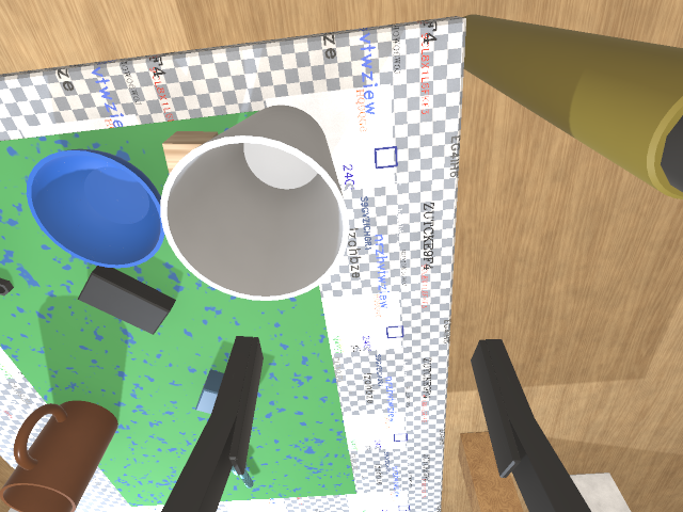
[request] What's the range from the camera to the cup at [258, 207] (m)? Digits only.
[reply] 0.271
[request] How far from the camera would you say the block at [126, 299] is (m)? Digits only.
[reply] 0.336
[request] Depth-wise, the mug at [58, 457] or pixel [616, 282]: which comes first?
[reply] mug at [58, 457]
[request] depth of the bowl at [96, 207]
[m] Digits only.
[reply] 0.305
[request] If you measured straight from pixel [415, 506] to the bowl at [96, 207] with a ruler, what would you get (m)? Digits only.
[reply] 0.554
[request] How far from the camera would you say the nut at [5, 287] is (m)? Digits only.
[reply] 0.344
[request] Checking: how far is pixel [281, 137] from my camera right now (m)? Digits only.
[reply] 0.176
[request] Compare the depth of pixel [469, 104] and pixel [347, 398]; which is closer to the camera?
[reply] pixel [347, 398]
